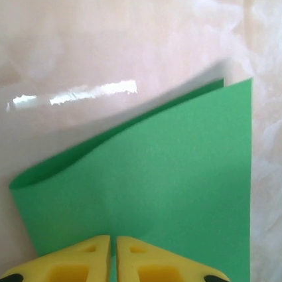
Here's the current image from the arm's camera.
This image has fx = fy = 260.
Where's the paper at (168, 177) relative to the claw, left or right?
right
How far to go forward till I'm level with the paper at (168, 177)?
approximately 0.019 m
